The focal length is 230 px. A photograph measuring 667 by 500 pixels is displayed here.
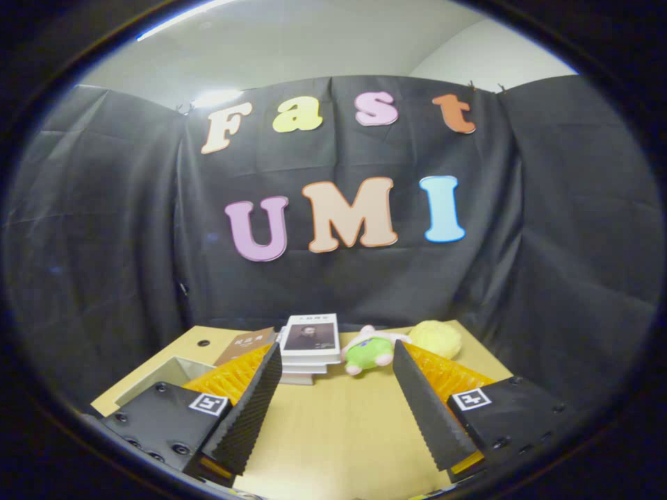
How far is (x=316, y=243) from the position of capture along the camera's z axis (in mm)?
909

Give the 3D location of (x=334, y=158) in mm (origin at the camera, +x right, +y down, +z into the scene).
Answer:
(2, -419, 844)

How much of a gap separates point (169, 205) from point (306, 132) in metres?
0.755

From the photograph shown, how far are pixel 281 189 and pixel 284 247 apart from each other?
274 mm

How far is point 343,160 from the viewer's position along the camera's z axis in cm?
84.3

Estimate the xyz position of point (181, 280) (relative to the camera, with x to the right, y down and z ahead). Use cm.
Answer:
(-75.0, 16.5, 93.7)

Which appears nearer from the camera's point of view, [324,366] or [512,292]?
[324,366]

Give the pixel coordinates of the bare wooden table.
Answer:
(340, 430)

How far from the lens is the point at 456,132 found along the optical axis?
2.494 feet

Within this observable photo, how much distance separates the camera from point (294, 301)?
959mm

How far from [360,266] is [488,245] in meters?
0.562

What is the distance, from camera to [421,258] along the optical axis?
86.2 centimetres

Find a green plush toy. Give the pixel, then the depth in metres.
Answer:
[368,351], 0.532 metres

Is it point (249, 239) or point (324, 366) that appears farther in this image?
point (249, 239)

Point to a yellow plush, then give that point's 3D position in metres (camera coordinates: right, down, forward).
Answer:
(436,337), at (0.290, 0.281, 0.550)

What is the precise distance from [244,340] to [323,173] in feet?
2.503

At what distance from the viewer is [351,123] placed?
2.654ft

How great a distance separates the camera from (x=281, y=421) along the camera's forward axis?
1.188 ft

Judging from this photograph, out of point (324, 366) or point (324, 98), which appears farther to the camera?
point (324, 98)

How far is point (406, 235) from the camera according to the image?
86.2 centimetres
